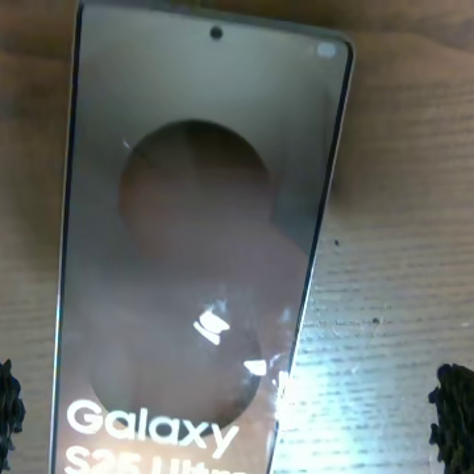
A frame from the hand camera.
What three-part shift, in the hand's frame, reaches the phone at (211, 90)? Shift 0.6 cm to the left, 5.7 cm up and 5.2 cm forward.
